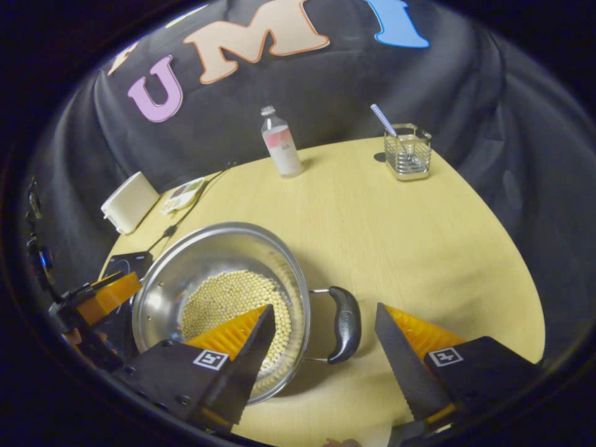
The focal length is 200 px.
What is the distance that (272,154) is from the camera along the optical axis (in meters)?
0.430

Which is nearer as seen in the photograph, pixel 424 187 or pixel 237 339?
pixel 237 339

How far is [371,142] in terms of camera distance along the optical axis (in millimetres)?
527

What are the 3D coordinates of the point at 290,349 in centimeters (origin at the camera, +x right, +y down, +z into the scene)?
(-1.4, 15.6, 17.8)

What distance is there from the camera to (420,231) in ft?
0.845

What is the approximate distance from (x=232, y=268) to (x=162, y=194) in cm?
66.0

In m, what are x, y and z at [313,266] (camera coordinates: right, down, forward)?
(0.020, 0.067, 0.272)

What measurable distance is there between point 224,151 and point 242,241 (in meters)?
0.507

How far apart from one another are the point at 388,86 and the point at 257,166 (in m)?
0.480

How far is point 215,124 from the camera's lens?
1.758 ft

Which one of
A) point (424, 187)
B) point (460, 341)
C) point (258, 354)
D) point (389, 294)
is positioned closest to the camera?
point (460, 341)

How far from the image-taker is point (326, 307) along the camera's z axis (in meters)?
0.218

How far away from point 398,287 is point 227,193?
1.539ft

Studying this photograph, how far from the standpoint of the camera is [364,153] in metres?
0.481

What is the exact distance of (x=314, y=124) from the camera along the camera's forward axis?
0.533m

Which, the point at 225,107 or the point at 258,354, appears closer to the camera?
the point at 258,354

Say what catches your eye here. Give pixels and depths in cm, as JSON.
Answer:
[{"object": "table", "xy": [422, 248], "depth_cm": 23.6}]

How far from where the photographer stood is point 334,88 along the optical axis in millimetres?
426
